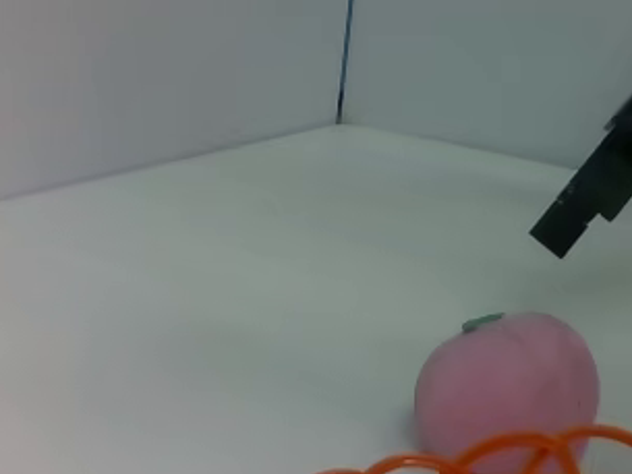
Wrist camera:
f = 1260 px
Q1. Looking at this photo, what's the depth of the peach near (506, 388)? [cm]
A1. 39 cm

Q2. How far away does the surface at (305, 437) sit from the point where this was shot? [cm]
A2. 42 cm

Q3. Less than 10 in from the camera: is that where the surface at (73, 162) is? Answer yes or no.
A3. no

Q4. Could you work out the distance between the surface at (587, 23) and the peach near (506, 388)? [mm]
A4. 479 mm

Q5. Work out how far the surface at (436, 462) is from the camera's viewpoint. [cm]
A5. 32 cm

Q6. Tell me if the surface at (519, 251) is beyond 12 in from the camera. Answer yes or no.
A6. yes

